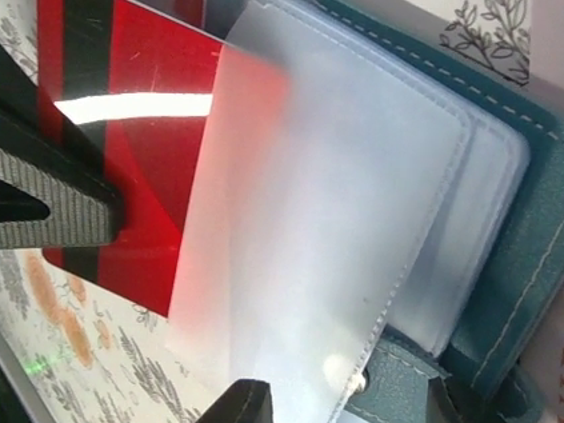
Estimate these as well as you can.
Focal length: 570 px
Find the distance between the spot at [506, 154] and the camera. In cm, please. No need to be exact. ~8 cm.
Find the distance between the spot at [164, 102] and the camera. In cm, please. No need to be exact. ~12 cm.
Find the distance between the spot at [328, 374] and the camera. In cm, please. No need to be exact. ~11 cm.
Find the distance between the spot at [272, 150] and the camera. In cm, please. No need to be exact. ~11 cm.
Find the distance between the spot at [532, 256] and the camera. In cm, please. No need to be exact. ~8 cm.
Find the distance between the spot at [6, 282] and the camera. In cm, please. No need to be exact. ~38 cm.
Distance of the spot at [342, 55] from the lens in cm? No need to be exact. ~9 cm.
